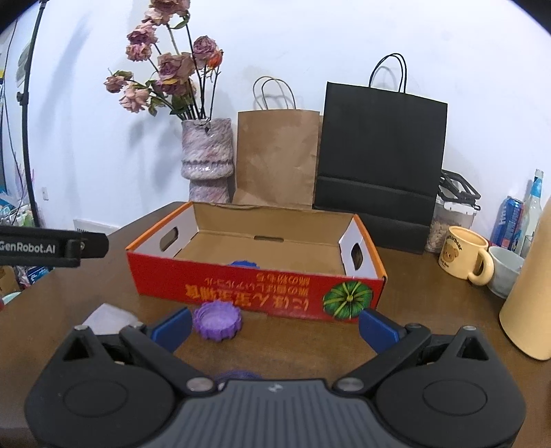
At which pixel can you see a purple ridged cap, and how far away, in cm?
[216,319], 27.4 cm

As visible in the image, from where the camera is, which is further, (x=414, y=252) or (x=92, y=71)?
(x=92, y=71)

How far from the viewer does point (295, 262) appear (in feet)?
1.457

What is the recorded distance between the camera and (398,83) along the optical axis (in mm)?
460

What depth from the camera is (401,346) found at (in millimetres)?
72

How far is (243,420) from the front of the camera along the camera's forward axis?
4.3cm

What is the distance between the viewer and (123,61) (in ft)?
1.986

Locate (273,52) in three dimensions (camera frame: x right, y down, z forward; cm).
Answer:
(-0.8, -49.7, 50.6)

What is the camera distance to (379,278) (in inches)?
10.73

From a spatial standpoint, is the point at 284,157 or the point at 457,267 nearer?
the point at 457,267

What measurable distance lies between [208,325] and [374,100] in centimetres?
48.3

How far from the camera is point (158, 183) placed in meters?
0.773

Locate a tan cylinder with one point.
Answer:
[531,296]

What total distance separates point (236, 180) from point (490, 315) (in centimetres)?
63.6

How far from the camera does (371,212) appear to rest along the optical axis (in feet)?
1.646

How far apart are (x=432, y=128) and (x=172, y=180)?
731 millimetres

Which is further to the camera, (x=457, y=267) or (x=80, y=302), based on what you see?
(x=457, y=267)

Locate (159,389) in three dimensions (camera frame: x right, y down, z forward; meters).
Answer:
(-0.028, 0.033, 0.049)

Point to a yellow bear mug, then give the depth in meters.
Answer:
(463, 255), 0.393 meters

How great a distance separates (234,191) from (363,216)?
1.182ft
